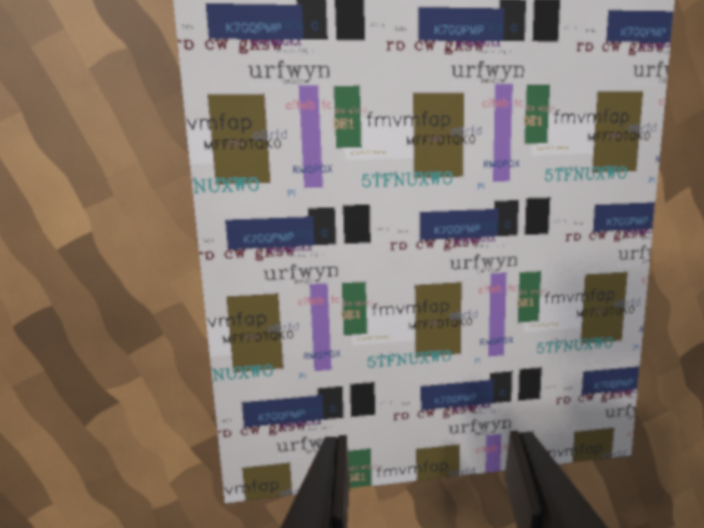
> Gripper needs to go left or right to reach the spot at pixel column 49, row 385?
left
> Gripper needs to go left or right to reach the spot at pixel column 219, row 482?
left
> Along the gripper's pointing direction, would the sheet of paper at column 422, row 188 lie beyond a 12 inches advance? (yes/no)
no
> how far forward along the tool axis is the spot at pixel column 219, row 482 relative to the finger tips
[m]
0.096 meters
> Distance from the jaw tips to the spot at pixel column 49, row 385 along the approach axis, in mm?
100 millimeters
